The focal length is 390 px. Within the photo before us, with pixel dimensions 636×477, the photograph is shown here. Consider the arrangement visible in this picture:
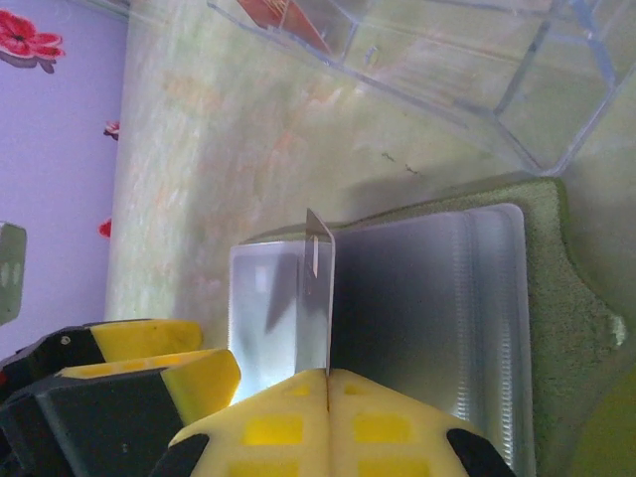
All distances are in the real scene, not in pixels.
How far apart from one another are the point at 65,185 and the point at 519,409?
2.332 feet

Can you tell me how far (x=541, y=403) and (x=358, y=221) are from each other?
7.8cm

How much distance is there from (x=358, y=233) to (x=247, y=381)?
3.71 inches

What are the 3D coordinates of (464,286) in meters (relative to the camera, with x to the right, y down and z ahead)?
(0.034, 0.011, 0.092)

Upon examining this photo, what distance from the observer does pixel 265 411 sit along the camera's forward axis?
0.07m

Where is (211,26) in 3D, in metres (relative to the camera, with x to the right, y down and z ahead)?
(-0.084, -0.162, 0.293)

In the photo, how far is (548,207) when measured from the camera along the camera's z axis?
89 millimetres

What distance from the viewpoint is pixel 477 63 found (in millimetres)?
107

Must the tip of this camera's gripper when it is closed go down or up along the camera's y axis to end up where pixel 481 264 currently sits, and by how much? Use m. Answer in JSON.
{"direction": "up", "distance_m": 0.030}

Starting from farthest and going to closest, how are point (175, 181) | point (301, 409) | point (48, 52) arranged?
1. point (48, 52)
2. point (175, 181)
3. point (301, 409)

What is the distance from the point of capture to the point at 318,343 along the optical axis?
0.13 m

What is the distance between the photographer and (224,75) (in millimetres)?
260

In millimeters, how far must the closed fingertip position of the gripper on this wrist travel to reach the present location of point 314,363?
37

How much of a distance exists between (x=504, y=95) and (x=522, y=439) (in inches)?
3.28

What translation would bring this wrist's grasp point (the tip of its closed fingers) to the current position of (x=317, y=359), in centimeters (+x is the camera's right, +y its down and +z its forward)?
(-0.3, 0.3, 3.4)

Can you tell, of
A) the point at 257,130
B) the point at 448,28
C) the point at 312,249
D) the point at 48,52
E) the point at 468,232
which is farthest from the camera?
the point at 48,52

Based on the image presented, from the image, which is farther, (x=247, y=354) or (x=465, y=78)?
(x=247, y=354)

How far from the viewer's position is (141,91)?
19.08 inches

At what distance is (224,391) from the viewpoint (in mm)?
153

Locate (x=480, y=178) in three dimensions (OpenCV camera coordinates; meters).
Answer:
(0.043, -0.016, 0.103)

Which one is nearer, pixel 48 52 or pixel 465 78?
pixel 465 78

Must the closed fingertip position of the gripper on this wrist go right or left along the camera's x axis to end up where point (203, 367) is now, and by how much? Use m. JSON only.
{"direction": "left", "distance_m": 0.047}

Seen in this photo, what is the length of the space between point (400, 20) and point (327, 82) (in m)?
0.04

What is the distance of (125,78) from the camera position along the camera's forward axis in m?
0.60

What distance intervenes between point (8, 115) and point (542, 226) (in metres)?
0.75

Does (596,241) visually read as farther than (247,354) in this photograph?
No

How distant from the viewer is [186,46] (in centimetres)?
34.3
